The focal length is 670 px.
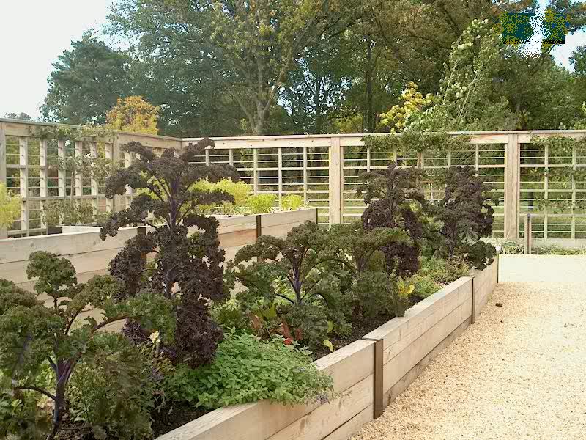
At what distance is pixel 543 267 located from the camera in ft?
30.1

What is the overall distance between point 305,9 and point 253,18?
1.47m

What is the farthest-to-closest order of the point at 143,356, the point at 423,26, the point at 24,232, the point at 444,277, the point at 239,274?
1. the point at 423,26
2. the point at 24,232
3. the point at 444,277
4. the point at 239,274
5. the point at 143,356

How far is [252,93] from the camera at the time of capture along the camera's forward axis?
19750 mm

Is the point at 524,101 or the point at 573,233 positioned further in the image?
the point at 524,101

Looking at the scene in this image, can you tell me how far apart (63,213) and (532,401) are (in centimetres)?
592

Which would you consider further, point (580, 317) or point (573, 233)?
point (573, 233)

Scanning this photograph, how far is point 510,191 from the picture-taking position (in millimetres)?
11070

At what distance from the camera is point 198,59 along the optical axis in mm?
20922

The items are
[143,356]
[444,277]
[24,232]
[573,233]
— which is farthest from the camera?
[573,233]

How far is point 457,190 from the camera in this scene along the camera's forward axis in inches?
263

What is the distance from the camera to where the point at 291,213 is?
7.86 meters

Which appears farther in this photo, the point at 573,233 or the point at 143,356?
the point at 573,233

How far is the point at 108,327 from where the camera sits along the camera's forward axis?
14.7 feet

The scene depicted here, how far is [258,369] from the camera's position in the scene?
8.54ft

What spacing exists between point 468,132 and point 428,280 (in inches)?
255

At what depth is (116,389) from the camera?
6.48 ft

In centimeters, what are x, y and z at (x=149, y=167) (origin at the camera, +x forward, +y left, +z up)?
(259, 56, 20)

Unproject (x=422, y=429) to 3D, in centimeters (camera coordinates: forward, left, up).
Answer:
(328, -63, -103)

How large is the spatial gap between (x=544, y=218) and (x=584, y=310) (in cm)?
551

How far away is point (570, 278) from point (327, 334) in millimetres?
5529

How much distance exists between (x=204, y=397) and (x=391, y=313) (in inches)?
73.4

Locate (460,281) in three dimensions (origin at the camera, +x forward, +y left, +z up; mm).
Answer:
(5363, -1342, -490)
